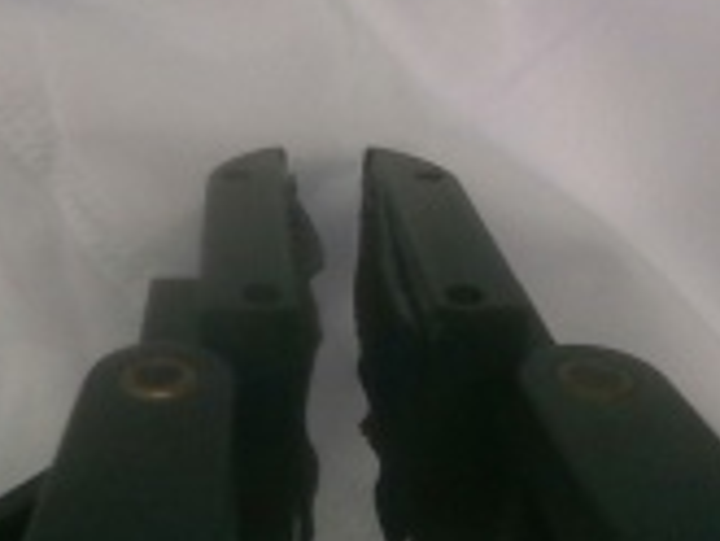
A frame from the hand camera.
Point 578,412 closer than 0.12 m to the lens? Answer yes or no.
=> Yes
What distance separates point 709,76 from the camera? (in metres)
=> 0.146 m
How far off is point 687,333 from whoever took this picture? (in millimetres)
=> 144 mm
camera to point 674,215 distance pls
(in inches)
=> 5.8 in
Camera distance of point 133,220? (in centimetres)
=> 12.9 cm
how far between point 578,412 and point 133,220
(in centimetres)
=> 7.6 cm
